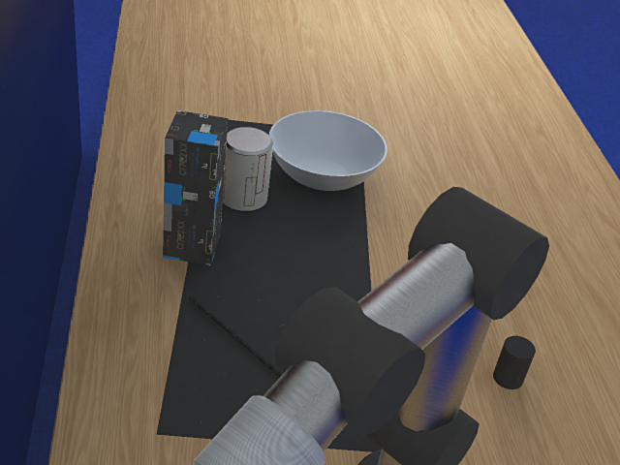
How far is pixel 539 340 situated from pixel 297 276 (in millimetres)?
341

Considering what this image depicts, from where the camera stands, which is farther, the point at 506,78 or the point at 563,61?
the point at 563,61

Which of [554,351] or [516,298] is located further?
[554,351]

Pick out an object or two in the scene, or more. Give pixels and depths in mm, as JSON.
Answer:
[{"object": "cylinder", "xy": [513, 362], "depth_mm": 1070}, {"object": "can", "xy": [247, 169], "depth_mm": 1267}]

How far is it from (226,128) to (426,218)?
1.612 feet

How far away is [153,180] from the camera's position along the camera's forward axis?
4.451 ft

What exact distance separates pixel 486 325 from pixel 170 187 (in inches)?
20.99

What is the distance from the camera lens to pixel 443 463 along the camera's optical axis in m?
0.828

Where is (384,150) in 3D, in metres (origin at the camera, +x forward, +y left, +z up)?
(1.390, -0.119, 0.131)

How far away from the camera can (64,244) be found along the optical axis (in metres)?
2.168

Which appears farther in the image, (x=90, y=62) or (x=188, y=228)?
(x=90, y=62)

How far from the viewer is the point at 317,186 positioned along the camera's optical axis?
1.344 metres

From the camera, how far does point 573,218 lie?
4.629ft

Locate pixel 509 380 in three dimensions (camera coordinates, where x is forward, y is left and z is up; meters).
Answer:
(1.089, -0.250, -0.186)

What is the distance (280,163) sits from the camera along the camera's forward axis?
1.349 meters

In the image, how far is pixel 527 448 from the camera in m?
1.028

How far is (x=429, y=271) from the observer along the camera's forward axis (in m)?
0.685

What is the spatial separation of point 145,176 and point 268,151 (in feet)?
0.725
